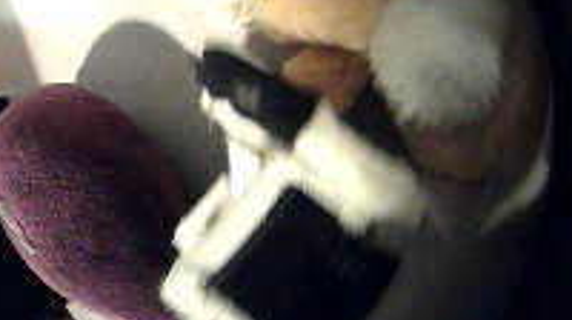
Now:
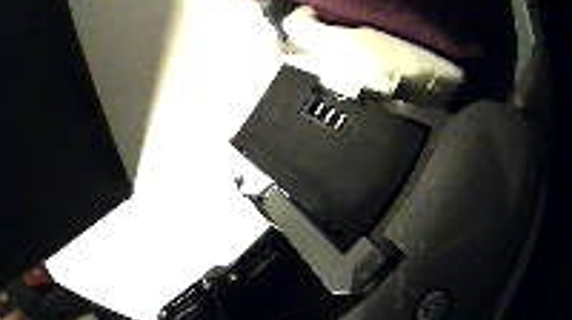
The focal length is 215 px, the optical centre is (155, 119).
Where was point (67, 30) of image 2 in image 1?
hidden
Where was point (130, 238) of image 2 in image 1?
hidden
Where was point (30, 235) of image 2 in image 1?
[23, 310]
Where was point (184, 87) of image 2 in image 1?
hidden
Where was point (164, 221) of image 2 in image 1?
hidden
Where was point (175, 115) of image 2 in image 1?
hidden
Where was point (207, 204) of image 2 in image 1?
hidden
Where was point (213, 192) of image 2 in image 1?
hidden
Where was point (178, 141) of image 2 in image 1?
hidden
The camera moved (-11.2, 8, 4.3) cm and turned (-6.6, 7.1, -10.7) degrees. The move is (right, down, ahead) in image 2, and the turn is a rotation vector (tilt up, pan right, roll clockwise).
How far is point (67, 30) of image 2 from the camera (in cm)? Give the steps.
Match in image 1: hidden, so can't triangulate
Depth by eye ≈ 17.0 cm
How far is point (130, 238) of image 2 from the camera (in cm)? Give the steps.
Match in image 1: hidden, so can't triangulate
Depth by eye ≈ 20.4 cm
